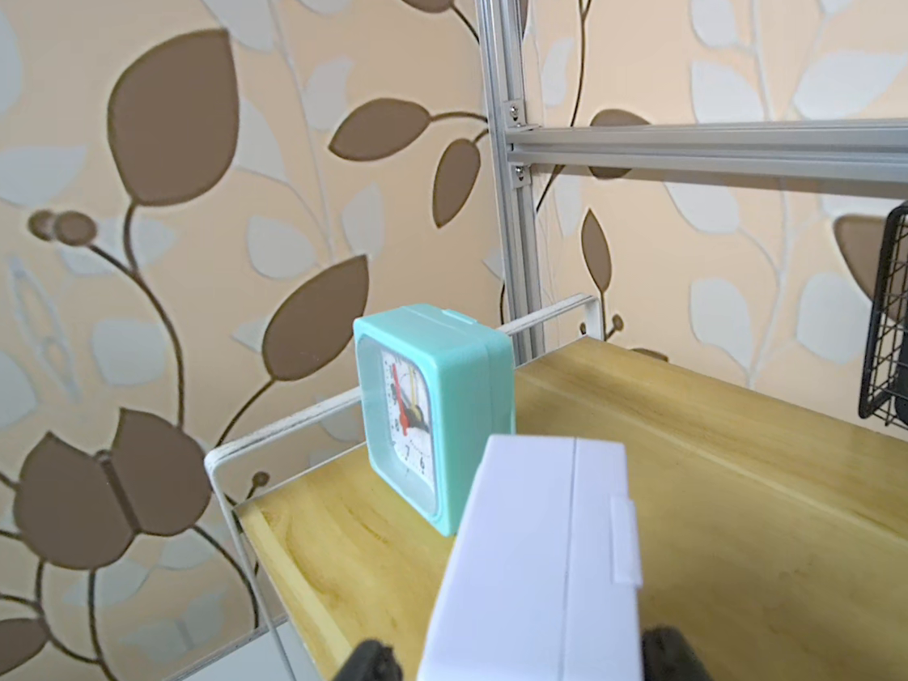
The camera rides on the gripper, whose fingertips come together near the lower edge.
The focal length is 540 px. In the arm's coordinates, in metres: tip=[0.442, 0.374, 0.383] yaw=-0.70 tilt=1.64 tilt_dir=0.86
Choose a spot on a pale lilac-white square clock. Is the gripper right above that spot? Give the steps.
Pale lilac-white square clock: pixel (546, 557)
Where the gripper would land: (514, 671)
Offset right in the image ≈ 0.007 m
Offset up in the image ≈ 0.002 m
Image right, in the arm's axes = (cos(yaw), sin(yaw)) = (cos(-0.70), sin(-0.70)) = (0.765, -0.644)
Image up, in the arm's axes = (-sin(yaw), cos(yaw)) = (0.644, 0.765)
Move = offset right * image right + offset up * image up = 0.007 * (0.765, -0.644) + 0.002 * (0.644, 0.765) = (0.007, -0.003) m
Goal = tip + move = (0.442, 0.374) + (0.007, -0.003) = (0.449, 0.371) m
Length of the move = sqrt(0.007^2 + (-0.003)^2) = 0.008 m
Lined up (within 0.02 m)? 0.008 < 0.02, so yes
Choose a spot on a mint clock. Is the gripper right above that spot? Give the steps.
Mint clock: pixel (434, 406)
Where the gripper would land: (514, 671)
Offset right in the image ≈ -0.024 m
Offset up in the image ≈ 0.081 m
Image right, in the arm's axes = (cos(yaw), sin(yaw)) = (cos(-0.70), sin(-0.70)) = (0.765, -0.644)
Image up, in the arm's axes = (-sin(yaw), cos(yaw)) = (0.644, 0.765)
Move = offset right * image right + offset up * image up = -0.024 * (0.765, -0.644) + 0.081 * (0.644, 0.765) = (0.034, 0.077) m
Goal = tip + move = (0.442, 0.374) + (0.034, 0.077) = (0.476, 0.451) m
Length of the move = sqrt(0.034^2 + 0.077^2) = 0.084 m
Lined up (within 0.02 m)? 0.084 >= 0.02, so no
